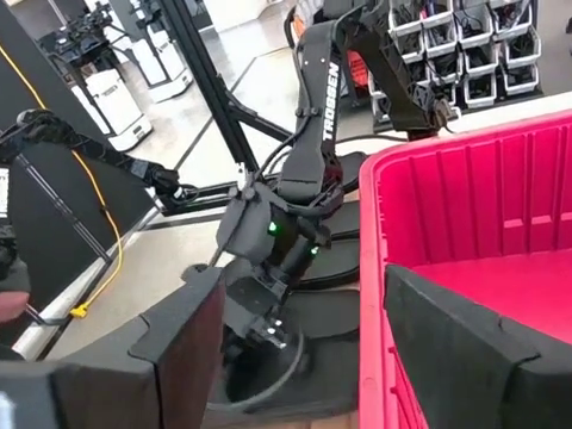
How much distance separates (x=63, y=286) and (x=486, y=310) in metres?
3.036

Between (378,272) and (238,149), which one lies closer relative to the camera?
(378,272)

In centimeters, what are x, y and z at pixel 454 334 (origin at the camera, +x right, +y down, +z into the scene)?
(3.2, 2.3, 7.3)

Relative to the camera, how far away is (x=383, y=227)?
16.33 inches

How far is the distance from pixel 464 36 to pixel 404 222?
2188 millimetres

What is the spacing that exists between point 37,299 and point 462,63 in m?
3.064

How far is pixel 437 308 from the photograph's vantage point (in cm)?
7.8

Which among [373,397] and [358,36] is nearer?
[373,397]

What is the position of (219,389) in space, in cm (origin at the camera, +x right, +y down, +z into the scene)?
(-8.8, 23.1, 50.1)

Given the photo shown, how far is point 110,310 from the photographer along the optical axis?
245.5 centimetres

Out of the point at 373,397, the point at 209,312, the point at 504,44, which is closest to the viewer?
the point at 209,312

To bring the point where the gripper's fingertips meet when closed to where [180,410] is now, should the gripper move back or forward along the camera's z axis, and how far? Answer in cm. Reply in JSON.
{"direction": "back", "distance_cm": 4.1}

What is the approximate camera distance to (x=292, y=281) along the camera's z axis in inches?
17.76

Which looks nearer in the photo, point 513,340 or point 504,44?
point 513,340

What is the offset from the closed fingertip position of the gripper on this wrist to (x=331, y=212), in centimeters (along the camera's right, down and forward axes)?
(4.8, -2.1, 34.7)

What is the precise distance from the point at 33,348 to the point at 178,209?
6.236ft

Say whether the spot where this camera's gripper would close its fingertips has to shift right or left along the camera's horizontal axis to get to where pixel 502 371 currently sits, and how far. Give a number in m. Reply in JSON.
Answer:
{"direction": "right", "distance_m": 0.029}

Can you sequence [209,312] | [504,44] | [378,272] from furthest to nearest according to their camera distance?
[504,44] → [378,272] → [209,312]

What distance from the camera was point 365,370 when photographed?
29.0 cm

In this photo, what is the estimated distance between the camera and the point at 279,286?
1.443 ft

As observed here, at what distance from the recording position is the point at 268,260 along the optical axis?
0.437 metres

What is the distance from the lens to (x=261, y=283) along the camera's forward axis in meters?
0.440

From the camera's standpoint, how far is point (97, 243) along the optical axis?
2.837 meters

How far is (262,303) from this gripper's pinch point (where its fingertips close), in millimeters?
316

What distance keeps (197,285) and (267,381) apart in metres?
0.442

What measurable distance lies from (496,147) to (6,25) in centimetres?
281.5

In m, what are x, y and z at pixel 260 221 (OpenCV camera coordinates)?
(-0.027, 0.007, 0.393)
